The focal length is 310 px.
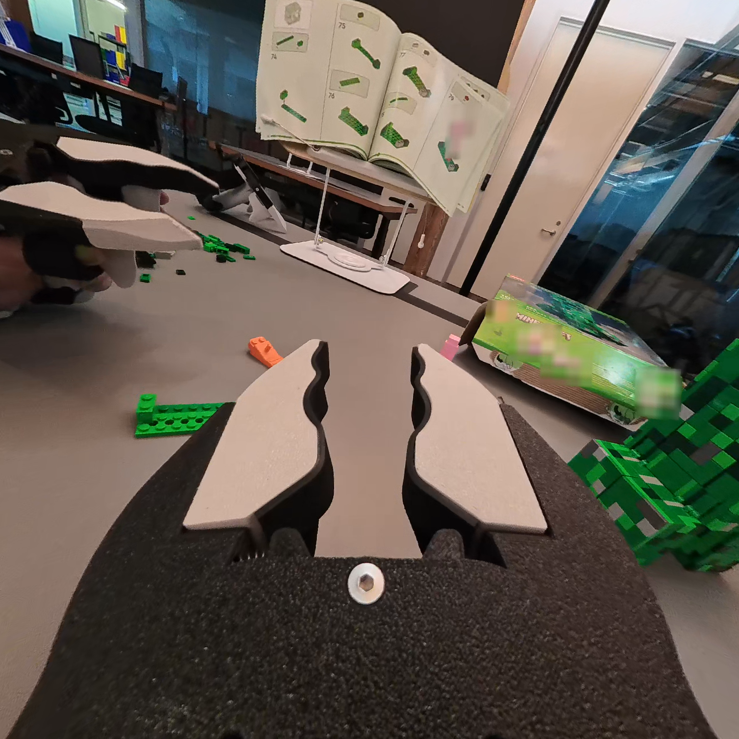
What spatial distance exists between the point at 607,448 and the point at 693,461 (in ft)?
0.142

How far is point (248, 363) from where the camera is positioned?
26.6cm

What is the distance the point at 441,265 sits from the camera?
3.751m

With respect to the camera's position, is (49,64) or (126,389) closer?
(126,389)

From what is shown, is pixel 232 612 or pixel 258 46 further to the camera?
pixel 258 46

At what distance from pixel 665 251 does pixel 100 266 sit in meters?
4.364

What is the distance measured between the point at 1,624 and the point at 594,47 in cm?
430.4

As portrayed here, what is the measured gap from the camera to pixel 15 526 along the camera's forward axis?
13.0cm

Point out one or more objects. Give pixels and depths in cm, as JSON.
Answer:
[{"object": "instruction book", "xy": [380, 80], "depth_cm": 44.5}, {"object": "orange separator", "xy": [264, 351], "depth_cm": 27.2}, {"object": "green plate", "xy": [176, 416], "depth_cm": 19.3}]

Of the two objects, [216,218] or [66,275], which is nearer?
[66,275]

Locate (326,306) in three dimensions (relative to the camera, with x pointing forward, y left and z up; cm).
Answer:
(41.1, 5.7, 8.4)

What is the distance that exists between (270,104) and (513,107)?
11.820 feet

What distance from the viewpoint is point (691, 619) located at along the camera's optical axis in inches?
7.38

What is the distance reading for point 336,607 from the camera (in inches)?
1.83

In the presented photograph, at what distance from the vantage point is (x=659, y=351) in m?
2.890

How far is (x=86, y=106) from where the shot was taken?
11.074ft

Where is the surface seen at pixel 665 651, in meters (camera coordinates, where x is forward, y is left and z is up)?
(0.046, -0.044, -0.042)

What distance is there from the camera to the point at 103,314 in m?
0.262
